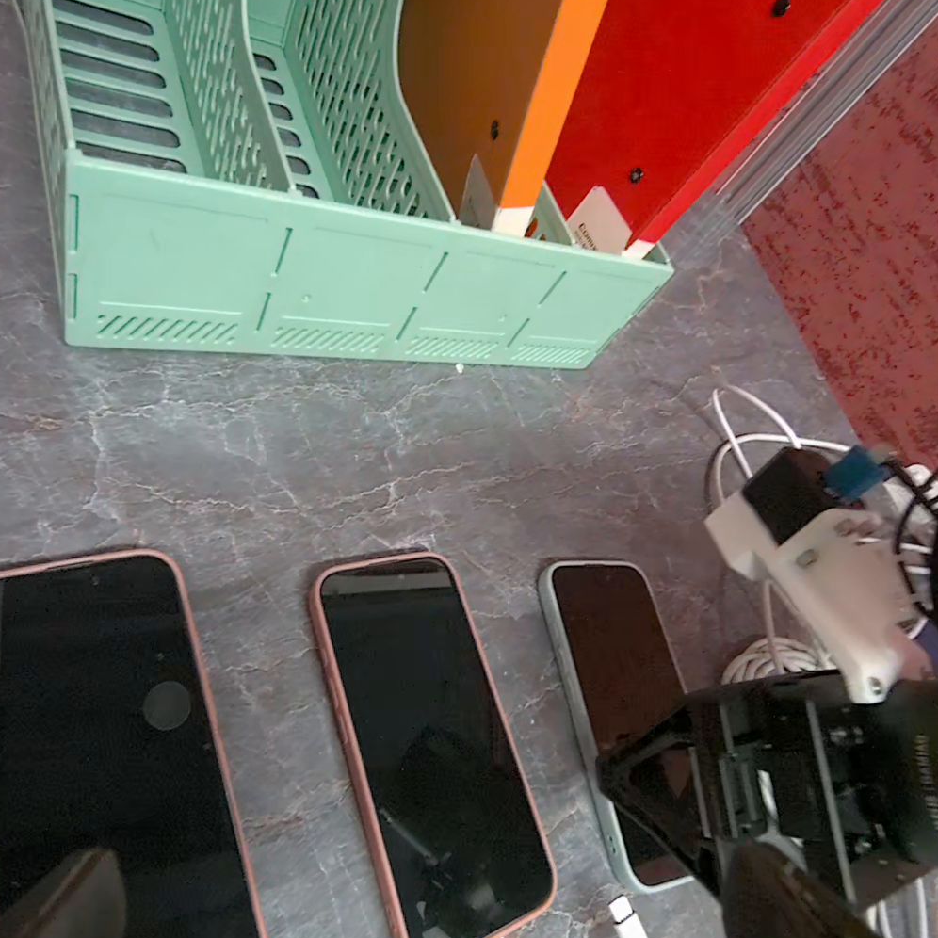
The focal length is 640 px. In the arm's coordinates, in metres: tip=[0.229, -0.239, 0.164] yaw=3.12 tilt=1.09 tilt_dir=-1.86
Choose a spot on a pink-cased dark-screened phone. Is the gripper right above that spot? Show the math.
Pink-cased dark-screened phone: at (458, 770)
Where the gripper would land: (219, 910)
Offset right in the picture ≈ 0.090 m
Offset up in the picture ≈ 0.048 m
Picture right, in the arm's axes = (cos(yaw), sin(yaw)) = (cos(3.12), sin(3.12)) = (-1.000, 0.022)
Picture up, in the arm's axes = (-sin(yaw), cos(yaw)) = (-0.022, -1.000)
Move = offset right * picture right + offset up * picture up = 0.090 * (-1.000, 0.022) + 0.048 * (-0.022, -1.000) = (-0.091, -0.046) m
New position = tip + move = (0.229, -0.239) + (-0.091, -0.046) = (0.138, -0.285) m
Distance to move = sqrt((-0.091)^2 + (-0.046)^2) = 0.102 m
Lined up (within 0.02 m)? 0.102 >= 0.02, so no
